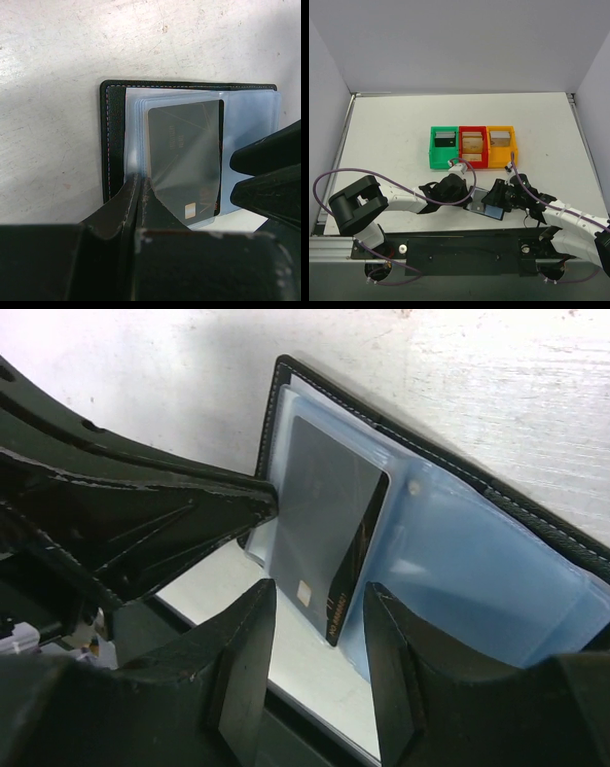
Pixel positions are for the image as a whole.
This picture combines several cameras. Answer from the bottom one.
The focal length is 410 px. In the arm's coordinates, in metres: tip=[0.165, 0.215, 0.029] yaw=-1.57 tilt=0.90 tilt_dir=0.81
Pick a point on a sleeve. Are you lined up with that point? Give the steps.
Sleeve: at (324, 519)
Going straight down, the gripper lands at: (348, 574)
Error right in the picture ≈ -0.014 m
Error up in the picture ≈ 0.020 m
Picture right, in the arm's axes = (cos(yaw), sin(yaw)) = (cos(-1.57), sin(-1.57)) = (0.001, -1.000)
Picture up, in the arm's axes = (-sin(yaw), cos(yaw)) = (1.000, 0.001)
Move = error right * picture right + error up * picture up = -0.014 * (0.001, -1.000) + 0.020 * (1.000, 0.001) = (0.020, 0.014) m
Target = tip + move = (0.165, 0.215) + (0.020, 0.014) = (0.185, 0.229) m
Distance to move = sqrt(0.020^2 + 0.014^2) = 0.024 m
Lined up (within 0.02 m)? 0.024 >= 0.02, so no
